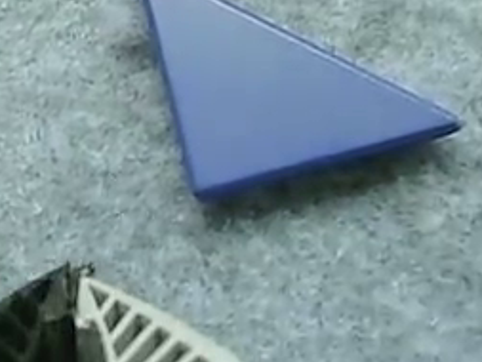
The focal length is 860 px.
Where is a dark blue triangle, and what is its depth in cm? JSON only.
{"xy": [269, 107], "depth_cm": 15.0}
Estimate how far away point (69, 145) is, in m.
0.166
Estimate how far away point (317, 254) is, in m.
0.152
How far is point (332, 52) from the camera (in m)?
0.160
